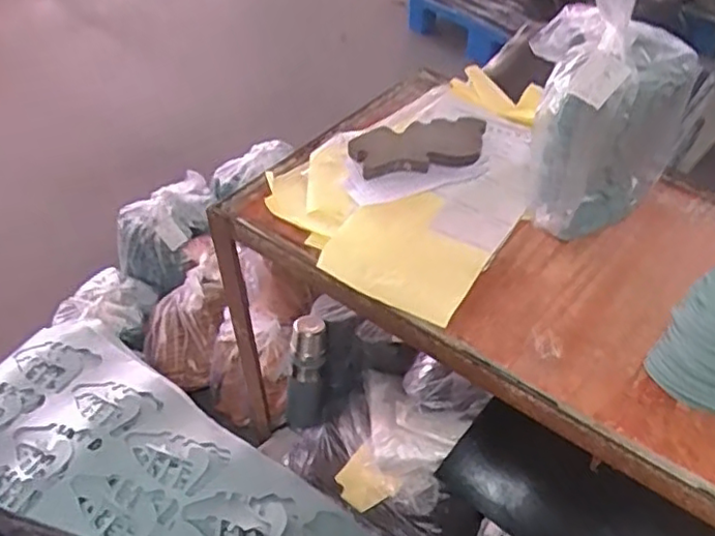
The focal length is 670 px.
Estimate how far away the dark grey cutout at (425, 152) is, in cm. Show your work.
Edges: (348, 155), (483, 136)
Physical size ≈ 20.4 cm
Apparent size = sqrt((483 - 348)^2 + (155 - 136)^2) = 136 px
Distance = focal length * physical size / apparent size = 670 * 20.4 / 136 = 100.5 cm
